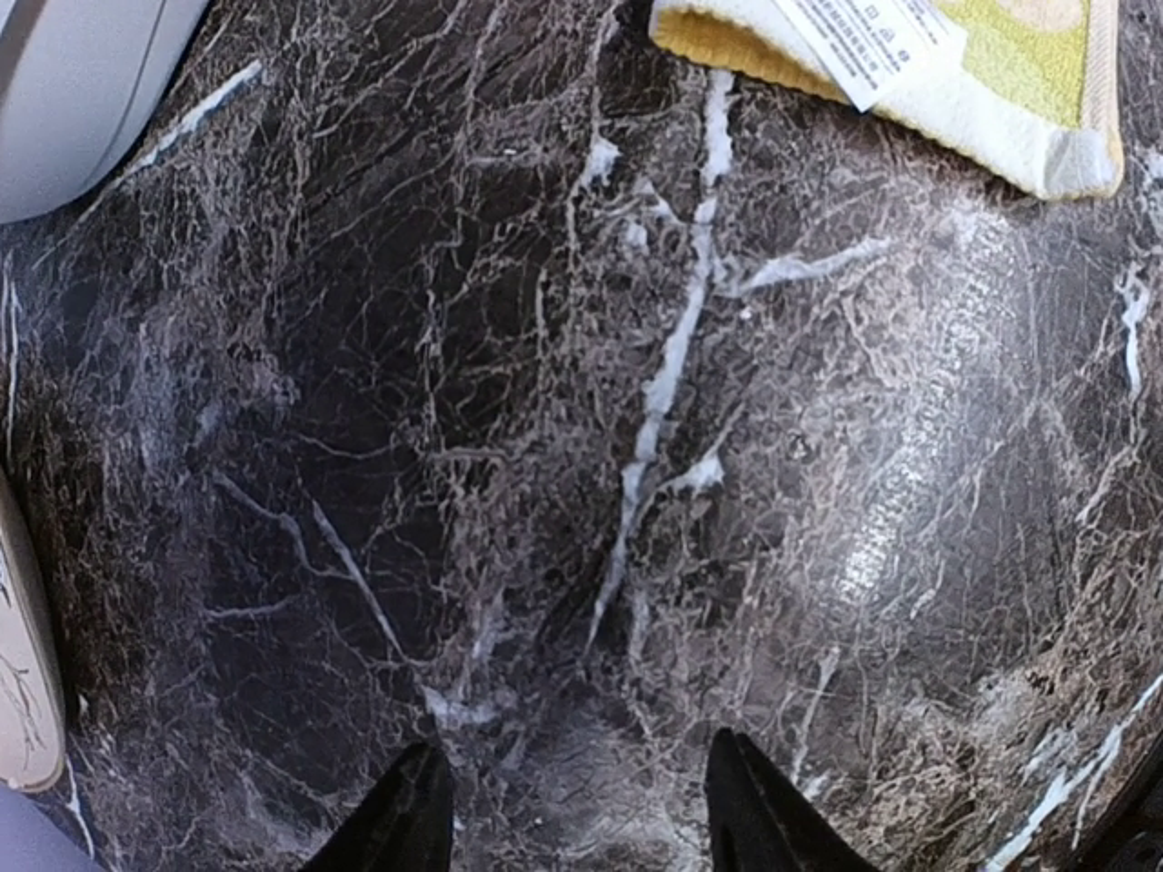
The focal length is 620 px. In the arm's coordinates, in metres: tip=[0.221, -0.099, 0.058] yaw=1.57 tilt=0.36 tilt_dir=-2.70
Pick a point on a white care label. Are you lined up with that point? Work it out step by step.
White care label: pixel (869, 44)
Spot straight below the gripper: (611, 651)
Gap right in the image: about 0.057 m
Gap up in the image: about 0.128 m
Image right, in the arm's axes = (cos(yaw), sin(yaw)) = (cos(1.57), sin(1.57)) = (0.001, 1.000)
Image up, in the arm's axes = (-sin(yaw), cos(yaw)) = (-1.000, 0.001)
Move = gap right * image right + gap up * image up = 0.057 * (0.001, 1.000) + 0.128 * (-1.000, 0.001) = (-0.128, 0.057) m
Goal = tip + move = (0.221, -0.099) + (-0.128, 0.057) = (0.093, -0.042) m
Length of the move = sqrt((-0.128)^2 + 0.057^2) = 0.140 m
Lined up (within 0.02 m)? 0.140 >= 0.02, so no
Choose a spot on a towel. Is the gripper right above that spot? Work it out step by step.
Towel: pixel (1027, 104)
Spot straight below the gripper: (611, 651)
Gap right in the image: about 0.099 m
Gap up in the image: about 0.124 m
Image right, in the arm's axes = (cos(yaw), sin(yaw)) = (cos(1.57), sin(1.57)) = (0.001, 1.000)
Image up, in the arm's axes = (-sin(yaw), cos(yaw)) = (-1.000, 0.001)
Move = gap right * image right + gap up * image up = 0.099 * (0.001, 1.000) + 0.124 * (-1.000, 0.001) = (-0.124, 0.099) m
Goal = tip + move = (0.221, -0.099) + (-0.124, 0.099) = (0.097, 0.000) m
Length of the move = sqrt((-0.124)^2 + 0.099^2) = 0.159 m
Lined up (within 0.02 m)? 0.159 >= 0.02, so no
